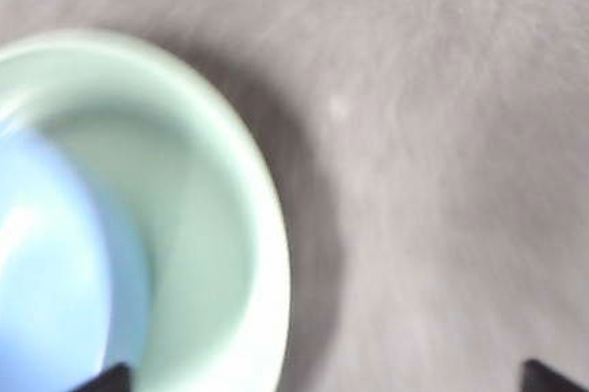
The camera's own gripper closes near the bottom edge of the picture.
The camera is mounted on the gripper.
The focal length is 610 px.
Q1. what sideways move puts the gripper in line with the green plate seen at (136, 120)?
A. right 8 cm
B. left 8 cm
A1. B

Q2. how far ahead along the gripper direction is the green plate seen at (136, 120)
A. 29 cm
B. 56 cm
C. 15 cm
A2. C

